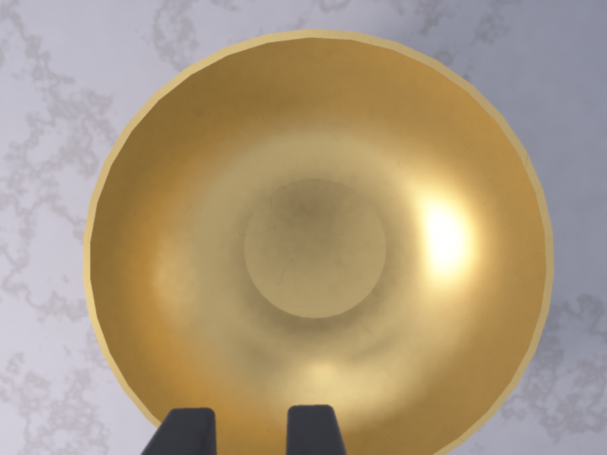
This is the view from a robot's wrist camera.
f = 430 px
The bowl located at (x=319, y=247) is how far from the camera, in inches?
approx. 8.9 inches
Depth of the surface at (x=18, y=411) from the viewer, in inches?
approx. 9.7 inches
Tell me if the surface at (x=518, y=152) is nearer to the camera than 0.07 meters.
no
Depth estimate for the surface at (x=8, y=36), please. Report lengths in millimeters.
approx. 220 millimeters
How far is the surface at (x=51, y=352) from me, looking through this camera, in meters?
approx. 0.241 meters
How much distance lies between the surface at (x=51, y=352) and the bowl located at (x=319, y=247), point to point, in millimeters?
approx. 162 millimeters
